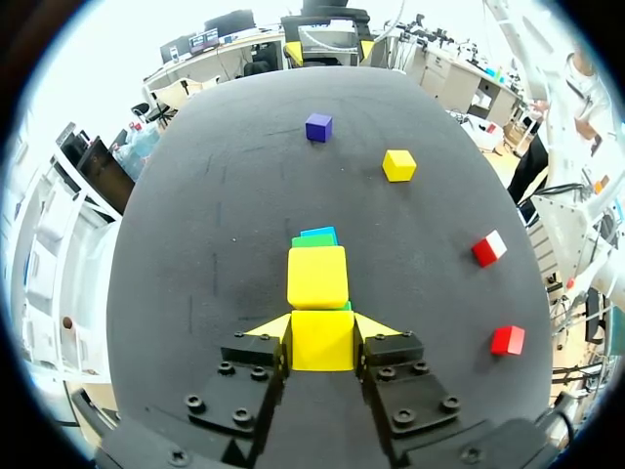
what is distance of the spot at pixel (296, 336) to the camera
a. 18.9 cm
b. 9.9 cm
b
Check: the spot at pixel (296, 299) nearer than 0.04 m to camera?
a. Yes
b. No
b
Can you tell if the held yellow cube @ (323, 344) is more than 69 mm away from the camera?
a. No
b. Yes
b
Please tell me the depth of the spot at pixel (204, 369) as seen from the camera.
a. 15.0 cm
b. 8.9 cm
a
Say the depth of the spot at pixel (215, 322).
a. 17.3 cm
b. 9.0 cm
a
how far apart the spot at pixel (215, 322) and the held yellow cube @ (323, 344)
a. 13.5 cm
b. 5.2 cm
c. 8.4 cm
a
